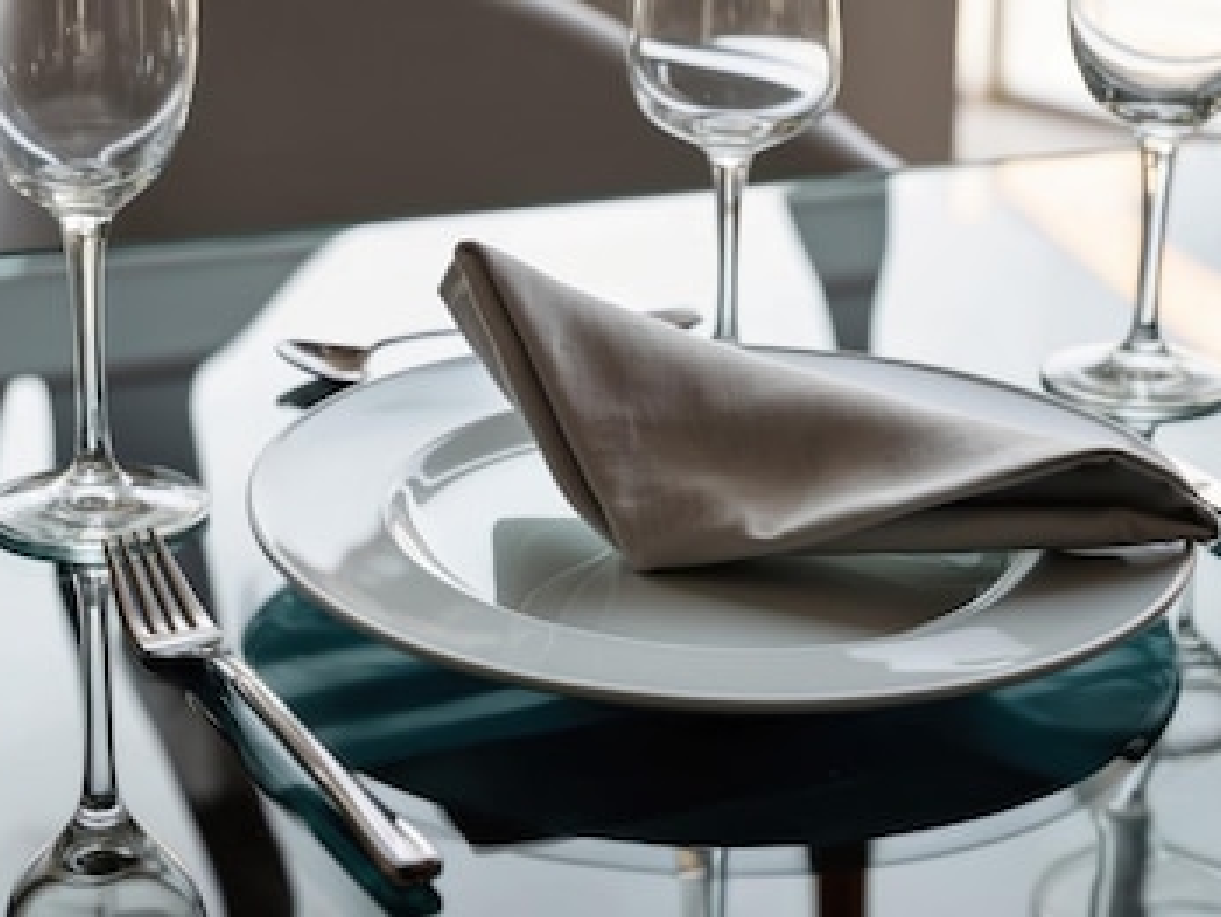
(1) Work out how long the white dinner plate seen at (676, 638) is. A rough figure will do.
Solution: 25 centimeters end to end.
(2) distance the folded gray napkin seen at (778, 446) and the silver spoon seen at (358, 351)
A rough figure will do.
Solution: About 25 centimeters apart.
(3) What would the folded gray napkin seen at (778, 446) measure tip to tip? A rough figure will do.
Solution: Probably 22 centimeters.
